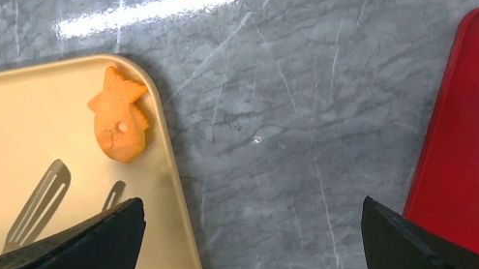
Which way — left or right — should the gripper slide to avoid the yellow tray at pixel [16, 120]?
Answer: Right.
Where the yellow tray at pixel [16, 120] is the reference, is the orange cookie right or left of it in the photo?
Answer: Right.
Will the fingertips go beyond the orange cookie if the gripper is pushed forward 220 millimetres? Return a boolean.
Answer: True
